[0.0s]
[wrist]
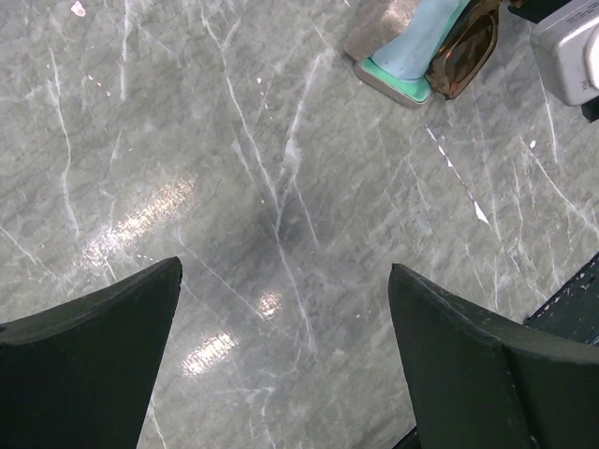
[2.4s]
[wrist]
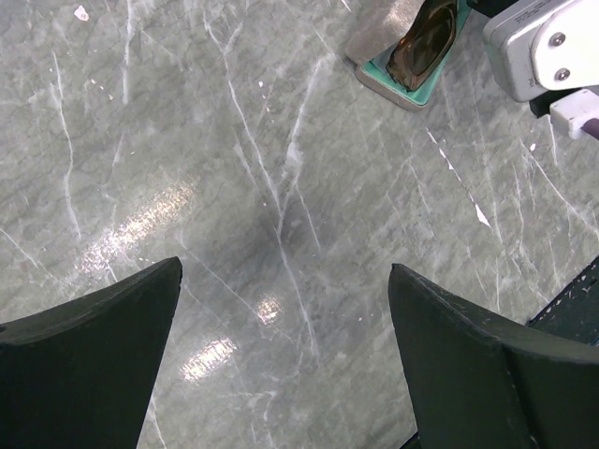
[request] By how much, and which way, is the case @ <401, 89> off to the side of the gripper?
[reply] 8.9 cm to the right
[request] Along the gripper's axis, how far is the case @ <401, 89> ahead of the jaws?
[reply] Approximately 20.0 cm
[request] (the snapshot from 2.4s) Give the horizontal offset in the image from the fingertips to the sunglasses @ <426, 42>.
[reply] 10.2 cm to the right
